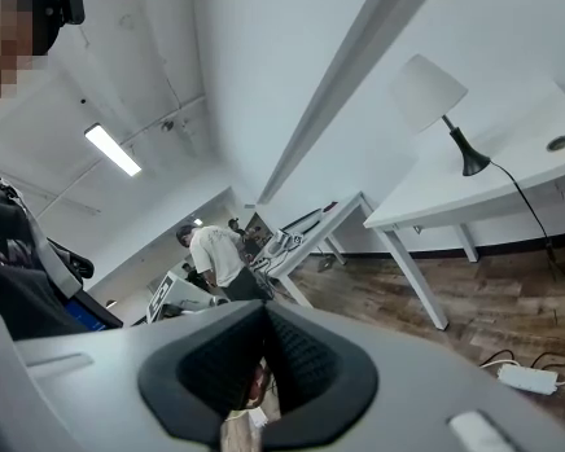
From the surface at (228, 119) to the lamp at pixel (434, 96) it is 8 feet.
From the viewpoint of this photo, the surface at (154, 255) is 13 feet away.
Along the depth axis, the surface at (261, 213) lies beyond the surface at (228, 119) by 6 feet.
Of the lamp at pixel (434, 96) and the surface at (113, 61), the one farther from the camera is the surface at (113, 61).
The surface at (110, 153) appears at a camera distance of 6 feet.
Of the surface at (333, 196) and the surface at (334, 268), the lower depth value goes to the surface at (333, 196).
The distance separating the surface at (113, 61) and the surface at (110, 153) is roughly 3 feet.
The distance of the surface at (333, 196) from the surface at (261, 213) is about 8 feet.
